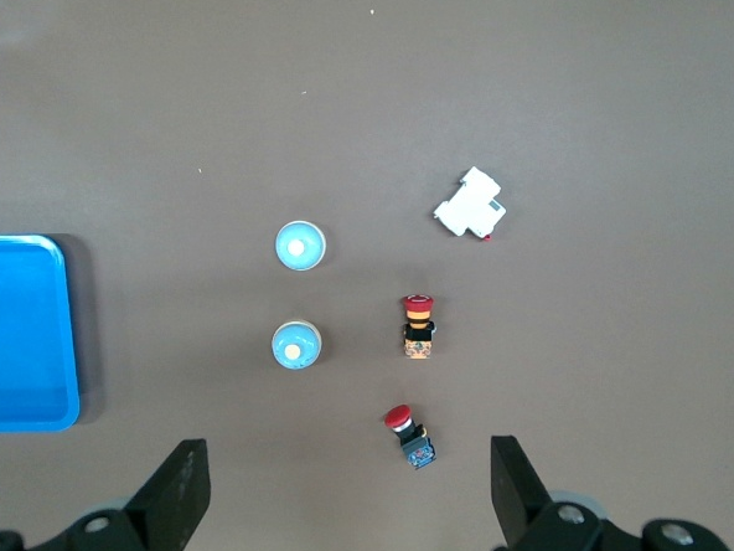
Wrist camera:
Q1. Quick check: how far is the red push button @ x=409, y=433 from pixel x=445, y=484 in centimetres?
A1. ~10.3 centimeters

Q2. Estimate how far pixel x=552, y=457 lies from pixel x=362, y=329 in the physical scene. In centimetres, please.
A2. ~31.3 centimeters

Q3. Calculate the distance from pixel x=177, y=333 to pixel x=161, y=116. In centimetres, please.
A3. ~28.5 centimeters

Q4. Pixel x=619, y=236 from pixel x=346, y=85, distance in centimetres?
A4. ~39.6 centimeters

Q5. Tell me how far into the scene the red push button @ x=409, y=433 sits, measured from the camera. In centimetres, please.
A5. ~62.8 centimeters

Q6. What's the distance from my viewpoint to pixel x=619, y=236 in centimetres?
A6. ~60.1 centimeters

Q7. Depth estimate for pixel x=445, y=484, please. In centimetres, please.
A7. ~66.1 centimeters

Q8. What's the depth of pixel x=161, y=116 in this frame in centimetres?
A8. ~61.6 centimeters

